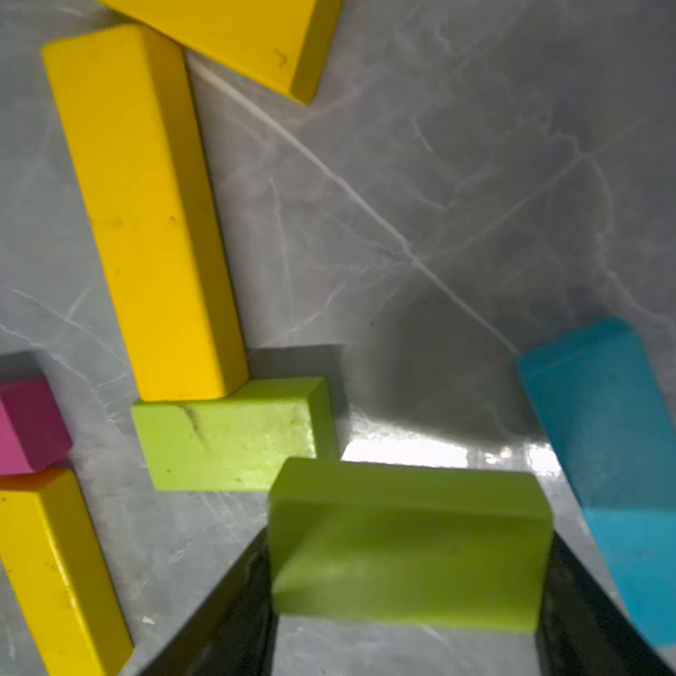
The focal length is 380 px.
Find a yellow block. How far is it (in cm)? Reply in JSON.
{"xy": [119, 78], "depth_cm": 9.4}
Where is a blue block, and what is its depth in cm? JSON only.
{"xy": [588, 376], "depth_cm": 9.5}
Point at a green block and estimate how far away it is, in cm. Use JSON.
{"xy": [404, 545], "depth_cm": 7.6}
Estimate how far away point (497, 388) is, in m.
0.114
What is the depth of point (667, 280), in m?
0.099
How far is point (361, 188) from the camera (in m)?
0.105
